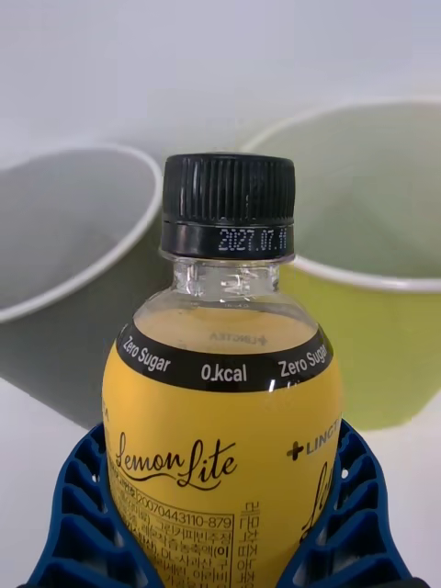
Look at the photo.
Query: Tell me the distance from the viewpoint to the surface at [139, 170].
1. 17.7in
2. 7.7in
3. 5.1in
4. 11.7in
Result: 4
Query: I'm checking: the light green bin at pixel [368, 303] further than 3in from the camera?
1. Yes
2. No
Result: 1
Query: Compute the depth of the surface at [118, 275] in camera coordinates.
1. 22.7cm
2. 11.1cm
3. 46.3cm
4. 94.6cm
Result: 1
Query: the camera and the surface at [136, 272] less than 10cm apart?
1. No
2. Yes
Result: 1
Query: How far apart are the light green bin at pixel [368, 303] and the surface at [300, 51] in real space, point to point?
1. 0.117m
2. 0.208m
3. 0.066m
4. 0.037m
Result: 2
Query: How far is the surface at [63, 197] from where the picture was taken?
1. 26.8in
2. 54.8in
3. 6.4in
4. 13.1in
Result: 4
